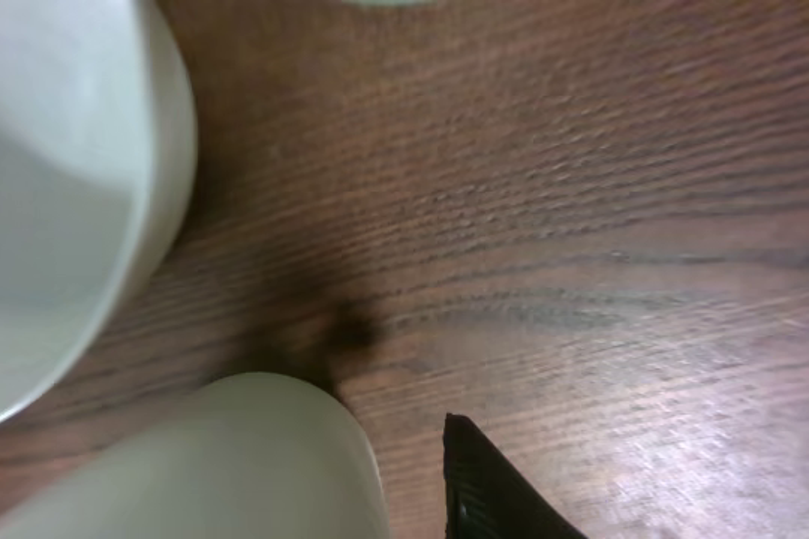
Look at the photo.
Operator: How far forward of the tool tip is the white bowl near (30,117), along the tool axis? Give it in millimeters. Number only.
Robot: 53
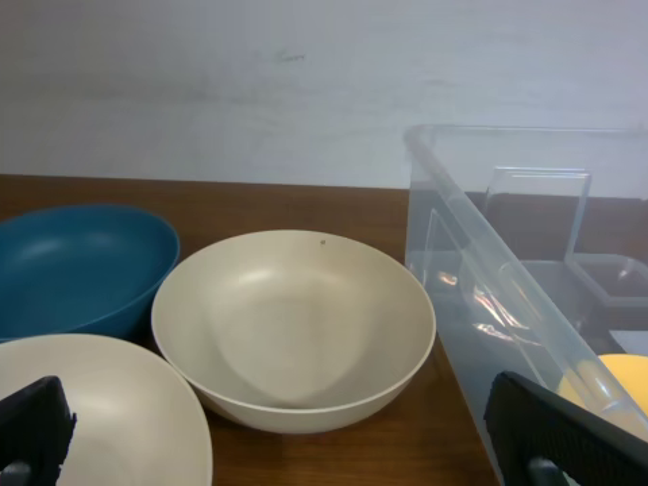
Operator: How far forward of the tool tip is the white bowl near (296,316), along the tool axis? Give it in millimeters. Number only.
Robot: 241
